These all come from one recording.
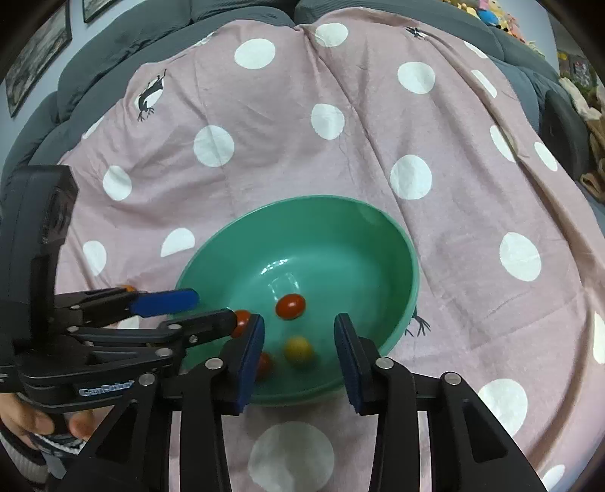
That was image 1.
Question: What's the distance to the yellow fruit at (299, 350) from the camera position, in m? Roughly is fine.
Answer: 0.19 meters

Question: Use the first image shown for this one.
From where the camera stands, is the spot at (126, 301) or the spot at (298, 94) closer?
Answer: the spot at (126, 301)

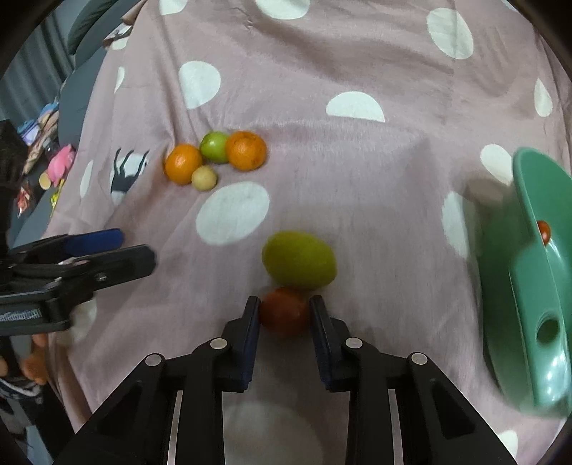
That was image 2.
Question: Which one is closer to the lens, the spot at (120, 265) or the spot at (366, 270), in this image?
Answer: the spot at (120, 265)

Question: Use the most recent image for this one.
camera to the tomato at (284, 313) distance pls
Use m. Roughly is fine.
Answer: 0.10 meters

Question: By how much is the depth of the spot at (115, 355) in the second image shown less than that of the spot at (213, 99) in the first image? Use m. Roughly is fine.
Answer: 0.18 meters

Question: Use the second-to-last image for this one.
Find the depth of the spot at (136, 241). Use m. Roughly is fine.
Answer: 0.36 meters

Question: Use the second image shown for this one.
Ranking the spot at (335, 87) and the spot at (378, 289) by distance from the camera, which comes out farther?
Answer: the spot at (335, 87)

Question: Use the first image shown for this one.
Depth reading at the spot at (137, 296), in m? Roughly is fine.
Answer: 0.14 meters

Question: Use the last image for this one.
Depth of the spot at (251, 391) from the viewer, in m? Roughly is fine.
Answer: 0.10 meters

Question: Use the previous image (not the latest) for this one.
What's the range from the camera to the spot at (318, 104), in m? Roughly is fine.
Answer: 0.33 meters

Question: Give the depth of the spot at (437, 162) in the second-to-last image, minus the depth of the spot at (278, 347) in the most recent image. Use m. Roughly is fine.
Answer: 0.16 meters

